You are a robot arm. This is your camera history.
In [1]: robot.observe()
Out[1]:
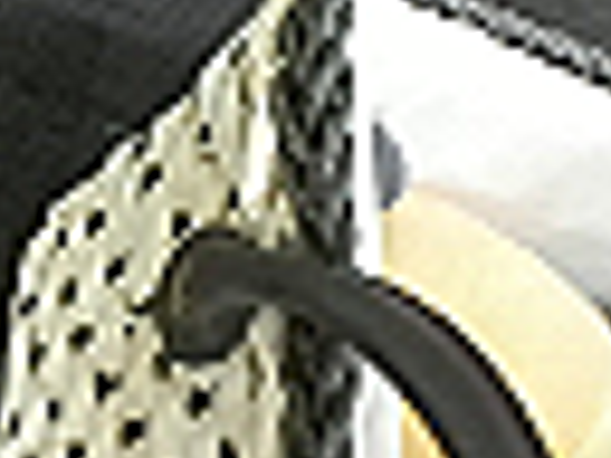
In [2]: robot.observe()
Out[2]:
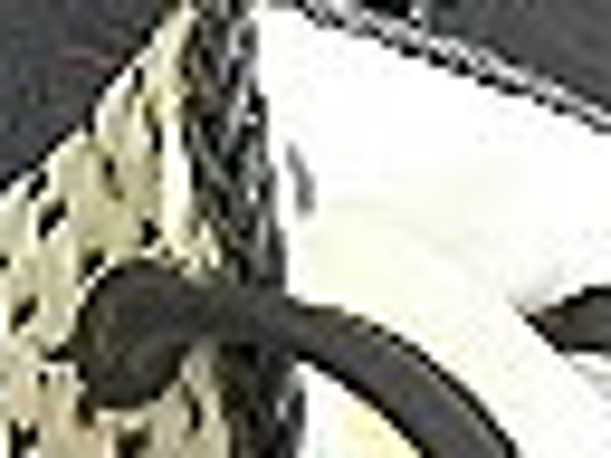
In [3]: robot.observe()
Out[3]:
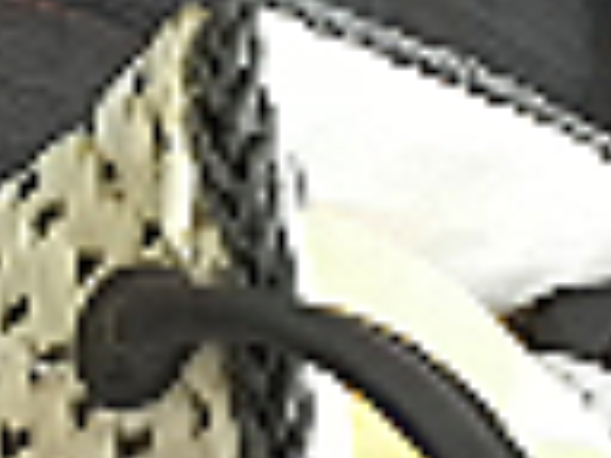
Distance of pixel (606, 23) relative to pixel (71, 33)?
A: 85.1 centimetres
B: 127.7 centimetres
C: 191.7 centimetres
B
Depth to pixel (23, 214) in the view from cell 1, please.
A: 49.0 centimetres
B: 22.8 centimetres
A
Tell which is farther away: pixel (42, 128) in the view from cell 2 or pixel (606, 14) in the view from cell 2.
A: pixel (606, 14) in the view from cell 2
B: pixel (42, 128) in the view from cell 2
A
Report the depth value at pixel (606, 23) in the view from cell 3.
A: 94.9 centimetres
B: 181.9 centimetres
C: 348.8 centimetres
B
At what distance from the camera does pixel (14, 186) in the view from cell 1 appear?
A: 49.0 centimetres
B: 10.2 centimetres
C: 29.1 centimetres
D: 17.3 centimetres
A
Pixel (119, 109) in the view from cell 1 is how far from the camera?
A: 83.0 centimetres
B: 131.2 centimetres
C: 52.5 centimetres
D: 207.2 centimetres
C
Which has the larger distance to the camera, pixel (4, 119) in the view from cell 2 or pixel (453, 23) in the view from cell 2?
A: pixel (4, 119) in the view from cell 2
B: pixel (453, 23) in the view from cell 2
B
